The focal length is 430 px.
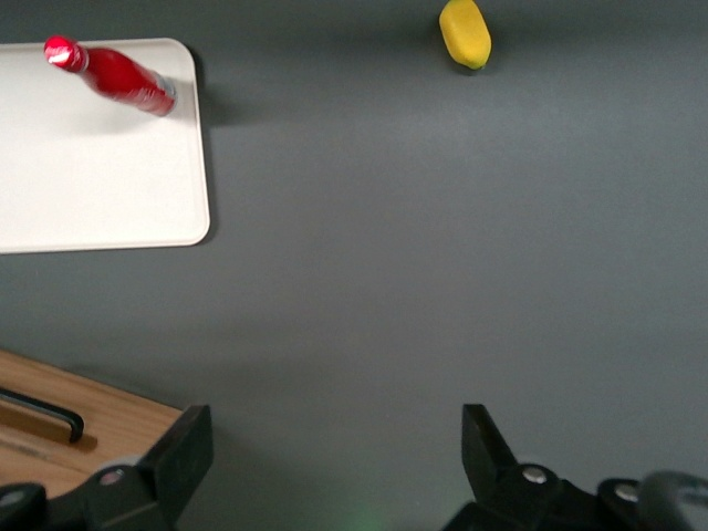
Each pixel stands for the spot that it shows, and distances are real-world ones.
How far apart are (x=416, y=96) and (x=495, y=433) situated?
1.716 ft

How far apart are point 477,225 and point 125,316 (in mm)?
518

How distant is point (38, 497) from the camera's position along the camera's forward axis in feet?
0.305

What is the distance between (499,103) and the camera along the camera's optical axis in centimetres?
56.6

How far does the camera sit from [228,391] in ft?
2.070

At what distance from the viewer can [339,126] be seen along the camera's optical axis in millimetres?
568

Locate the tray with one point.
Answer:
(87, 177)

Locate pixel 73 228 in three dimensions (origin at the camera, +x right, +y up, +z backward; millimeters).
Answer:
(-396, 52, -586)

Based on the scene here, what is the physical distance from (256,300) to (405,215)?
0.795 ft

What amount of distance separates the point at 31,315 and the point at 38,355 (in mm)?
61

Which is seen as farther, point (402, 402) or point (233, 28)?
point (402, 402)

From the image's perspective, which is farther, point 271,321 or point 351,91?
point 271,321

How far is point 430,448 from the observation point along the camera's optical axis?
2.131 feet

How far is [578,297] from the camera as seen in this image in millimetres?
612

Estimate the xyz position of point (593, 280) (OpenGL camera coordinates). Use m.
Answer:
(0.336, -0.021, -0.608)

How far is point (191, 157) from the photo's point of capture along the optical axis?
1.872 ft

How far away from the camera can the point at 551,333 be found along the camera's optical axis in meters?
0.620
